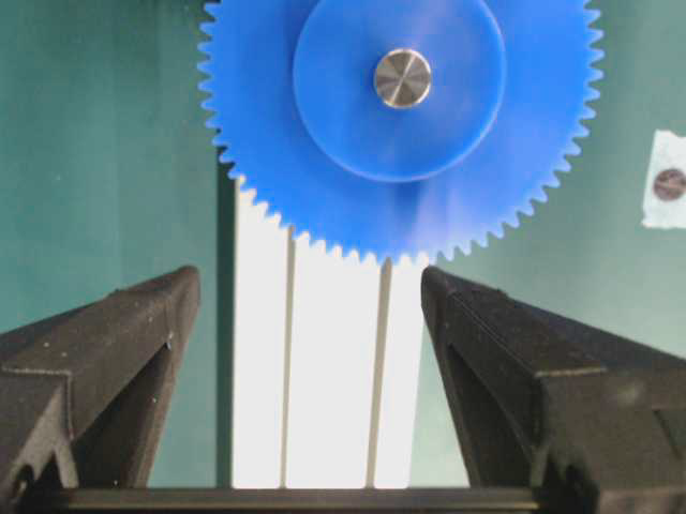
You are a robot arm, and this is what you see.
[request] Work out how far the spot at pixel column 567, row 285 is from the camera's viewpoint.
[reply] ~0.229 metres
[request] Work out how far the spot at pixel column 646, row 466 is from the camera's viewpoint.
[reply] ~0.091 metres
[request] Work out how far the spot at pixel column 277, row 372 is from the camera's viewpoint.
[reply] ~0.232 metres
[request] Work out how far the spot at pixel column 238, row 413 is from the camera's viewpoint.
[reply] ~0.235 metres
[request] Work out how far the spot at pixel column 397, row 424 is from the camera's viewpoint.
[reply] ~0.234 metres
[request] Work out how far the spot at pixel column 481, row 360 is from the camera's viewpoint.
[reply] ~0.127 metres
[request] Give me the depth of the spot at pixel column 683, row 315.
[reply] ~0.229 metres
